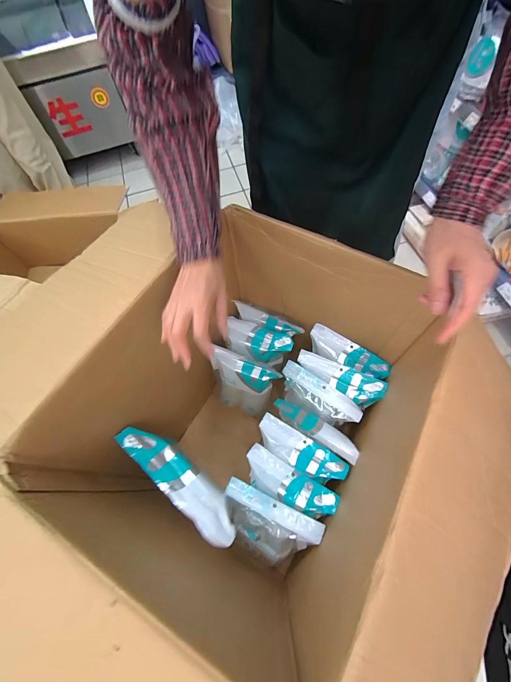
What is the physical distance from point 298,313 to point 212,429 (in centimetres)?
44.1

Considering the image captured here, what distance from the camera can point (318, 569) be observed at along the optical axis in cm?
50.0

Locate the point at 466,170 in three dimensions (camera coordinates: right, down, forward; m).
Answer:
(0.229, -0.186, 0.320)

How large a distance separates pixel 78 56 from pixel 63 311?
6.671 feet

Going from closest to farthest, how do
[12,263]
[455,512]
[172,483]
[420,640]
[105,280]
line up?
[420,640]
[455,512]
[172,483]
[105,280]
[12,263]

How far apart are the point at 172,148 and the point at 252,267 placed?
11.37 inches

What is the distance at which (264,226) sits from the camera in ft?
1.74

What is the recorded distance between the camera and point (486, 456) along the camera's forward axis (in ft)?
1.25

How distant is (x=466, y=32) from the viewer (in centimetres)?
36.9

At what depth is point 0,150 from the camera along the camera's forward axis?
132.7cm

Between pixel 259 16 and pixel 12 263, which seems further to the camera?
pixel 12 263

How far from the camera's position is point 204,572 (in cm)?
53.4

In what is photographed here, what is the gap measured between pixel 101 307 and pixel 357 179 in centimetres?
55.2

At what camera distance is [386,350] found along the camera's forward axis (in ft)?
2.05

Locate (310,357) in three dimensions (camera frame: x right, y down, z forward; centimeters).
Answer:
(12.6, 3.8, 67.3)

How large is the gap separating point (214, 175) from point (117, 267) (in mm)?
292

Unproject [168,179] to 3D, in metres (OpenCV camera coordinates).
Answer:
(-0.116, -0.216, 0.393)

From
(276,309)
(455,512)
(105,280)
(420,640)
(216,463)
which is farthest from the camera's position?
(216,463)

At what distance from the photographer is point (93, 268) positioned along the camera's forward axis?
0.57 meters

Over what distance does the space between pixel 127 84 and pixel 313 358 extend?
55.0 cm

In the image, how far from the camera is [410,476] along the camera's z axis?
0.32 metres

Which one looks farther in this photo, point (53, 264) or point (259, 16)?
point (53, 264)

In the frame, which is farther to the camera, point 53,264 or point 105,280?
point 53,264
